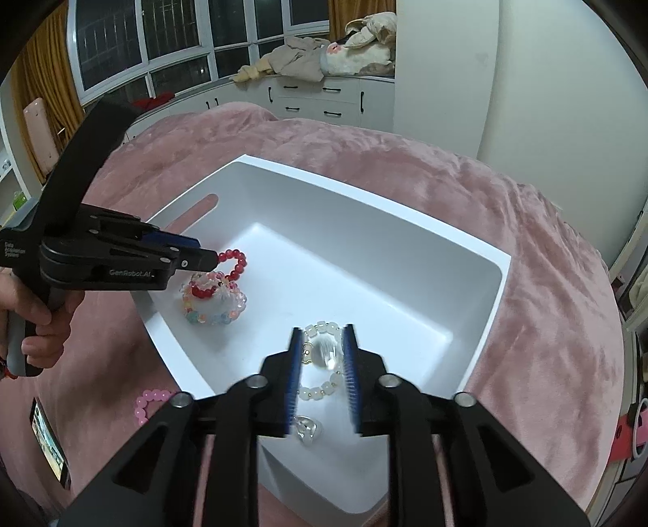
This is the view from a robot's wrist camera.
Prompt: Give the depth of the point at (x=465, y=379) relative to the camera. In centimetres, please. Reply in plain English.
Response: Depth: 9.2 cm.

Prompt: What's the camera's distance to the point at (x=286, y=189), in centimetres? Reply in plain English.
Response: Looks like 22.8 cm.

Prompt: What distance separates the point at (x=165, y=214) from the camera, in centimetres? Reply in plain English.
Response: Its depth is about 21.8 cm.

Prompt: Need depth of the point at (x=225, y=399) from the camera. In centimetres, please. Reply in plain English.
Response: Roughly 6.5 cm.

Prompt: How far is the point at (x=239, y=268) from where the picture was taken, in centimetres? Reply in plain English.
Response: Depth: 27.5 cm.

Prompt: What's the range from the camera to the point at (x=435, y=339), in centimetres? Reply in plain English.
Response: Close to 20.2 cm.

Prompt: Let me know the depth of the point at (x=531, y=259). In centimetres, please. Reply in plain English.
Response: Roughly 23.1 cm from the viewpoint.

